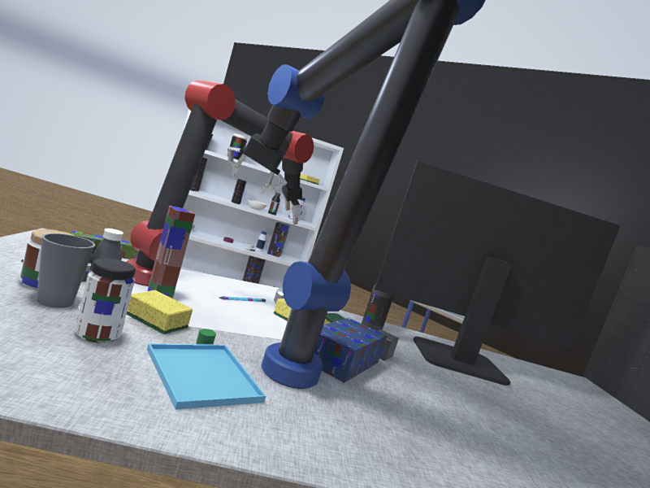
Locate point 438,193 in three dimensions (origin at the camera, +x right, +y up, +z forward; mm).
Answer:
(274, 121, 1030)

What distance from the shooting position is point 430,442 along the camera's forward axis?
2.158 ft

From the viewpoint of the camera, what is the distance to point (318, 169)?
2541mm

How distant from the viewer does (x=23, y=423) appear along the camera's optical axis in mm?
447

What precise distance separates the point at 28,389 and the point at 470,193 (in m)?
0.925

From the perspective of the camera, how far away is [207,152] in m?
2.227

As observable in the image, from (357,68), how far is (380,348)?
0.549 metres

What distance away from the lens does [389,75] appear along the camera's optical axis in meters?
0.618

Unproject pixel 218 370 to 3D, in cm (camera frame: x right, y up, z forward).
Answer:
(-16.8, -19.8, 66.8)

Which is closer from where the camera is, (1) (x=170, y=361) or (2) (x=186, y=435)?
(2) (x=186, y=435)

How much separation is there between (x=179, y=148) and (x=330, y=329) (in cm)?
51.4

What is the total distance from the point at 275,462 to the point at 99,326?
1.098 feet

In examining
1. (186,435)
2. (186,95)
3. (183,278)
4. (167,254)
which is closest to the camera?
(186,435)

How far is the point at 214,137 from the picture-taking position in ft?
7.928

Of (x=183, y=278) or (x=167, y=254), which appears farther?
(x=183, y=278)

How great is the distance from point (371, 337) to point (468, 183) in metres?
0.452

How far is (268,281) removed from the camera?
8.590 feet

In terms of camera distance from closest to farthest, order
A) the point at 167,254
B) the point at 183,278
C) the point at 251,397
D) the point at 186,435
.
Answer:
the point at 186,435 < the point at 251,397 < the point at 167,254 < the point at 183,278

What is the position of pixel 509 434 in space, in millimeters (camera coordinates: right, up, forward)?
(333, -344, 768)

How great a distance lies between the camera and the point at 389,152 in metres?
0.635

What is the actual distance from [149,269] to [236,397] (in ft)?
1.528

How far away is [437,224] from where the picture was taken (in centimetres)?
104.1
